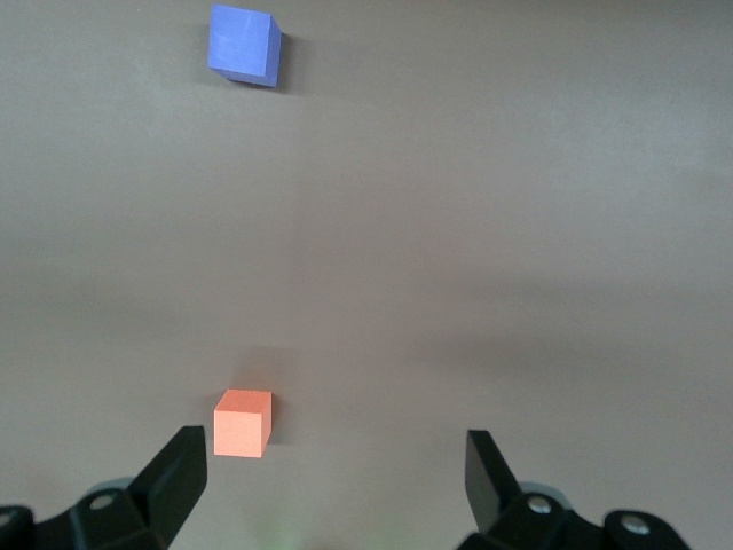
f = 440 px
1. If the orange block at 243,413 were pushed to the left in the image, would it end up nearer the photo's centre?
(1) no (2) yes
1
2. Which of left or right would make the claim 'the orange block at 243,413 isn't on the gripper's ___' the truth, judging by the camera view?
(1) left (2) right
2
